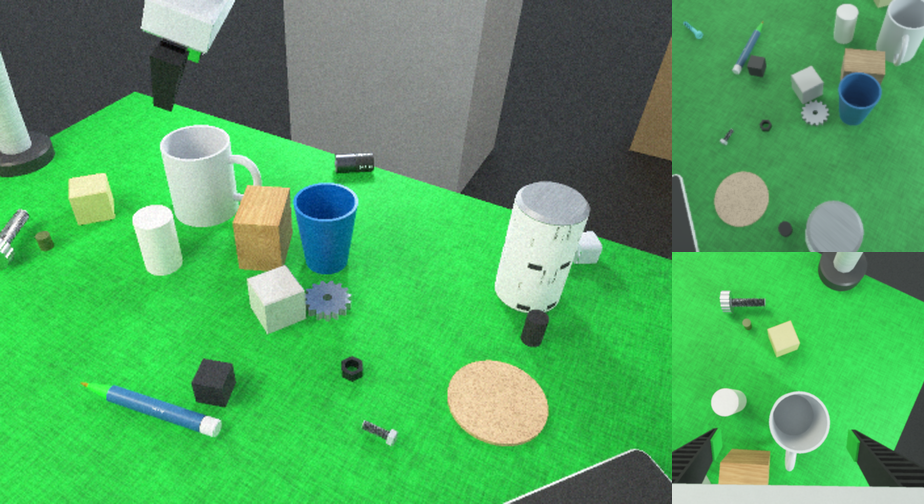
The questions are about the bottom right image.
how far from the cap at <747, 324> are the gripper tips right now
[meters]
0.238 meters
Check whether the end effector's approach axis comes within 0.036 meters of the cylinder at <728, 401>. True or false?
False
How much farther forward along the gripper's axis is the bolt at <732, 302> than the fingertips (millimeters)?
214 millimeters
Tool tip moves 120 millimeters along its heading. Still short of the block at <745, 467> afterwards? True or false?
False
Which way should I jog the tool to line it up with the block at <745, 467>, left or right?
Left
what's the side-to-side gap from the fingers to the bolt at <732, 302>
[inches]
Left 3.6 inches
